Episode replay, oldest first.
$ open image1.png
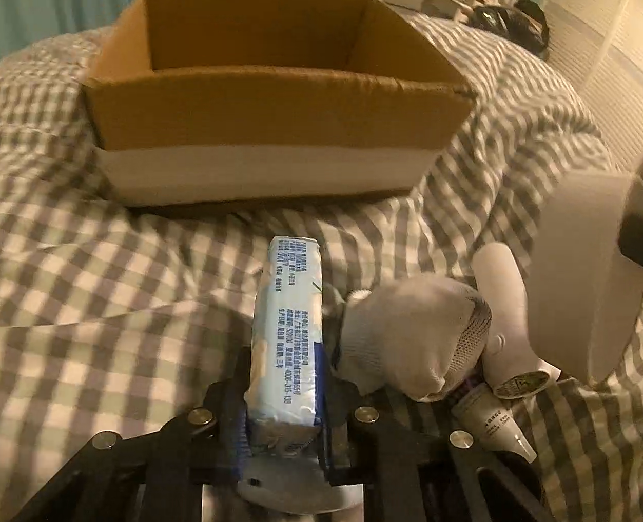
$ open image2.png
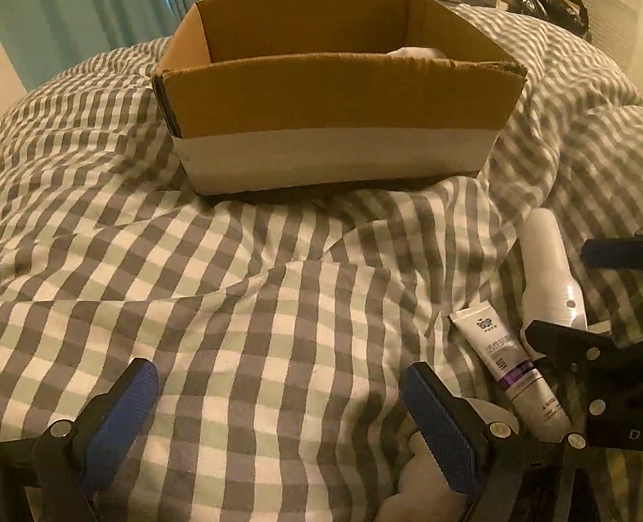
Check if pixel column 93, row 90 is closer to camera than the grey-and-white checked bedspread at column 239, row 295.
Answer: no
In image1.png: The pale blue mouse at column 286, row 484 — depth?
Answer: 9.3 centimeters
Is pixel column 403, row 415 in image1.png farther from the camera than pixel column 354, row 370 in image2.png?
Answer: yes
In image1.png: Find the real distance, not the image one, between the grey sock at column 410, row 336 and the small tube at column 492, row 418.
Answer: 8.2 centimeters
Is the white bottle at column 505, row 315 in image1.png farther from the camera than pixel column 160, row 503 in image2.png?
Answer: yes
